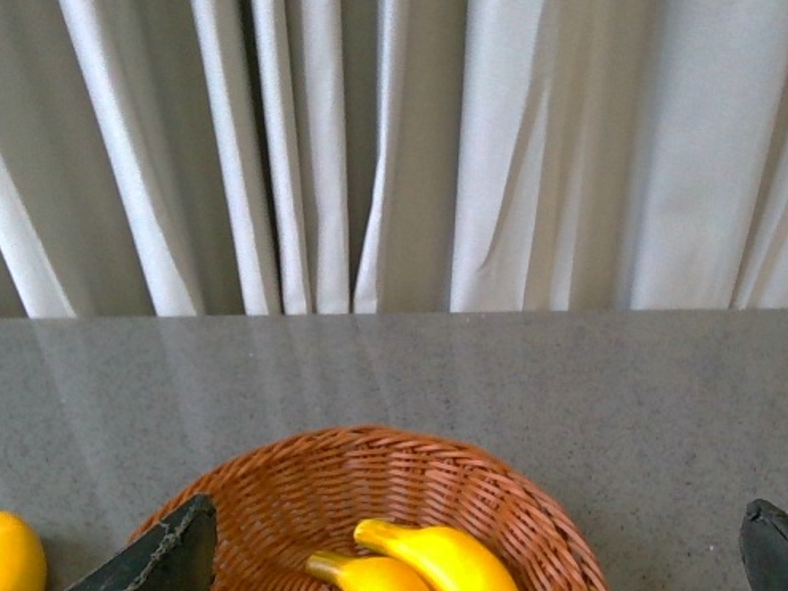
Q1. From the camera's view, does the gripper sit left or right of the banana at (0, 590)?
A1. Right.

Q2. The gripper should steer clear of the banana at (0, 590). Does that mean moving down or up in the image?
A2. Up.

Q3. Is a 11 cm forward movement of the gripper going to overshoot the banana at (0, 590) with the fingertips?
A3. No.

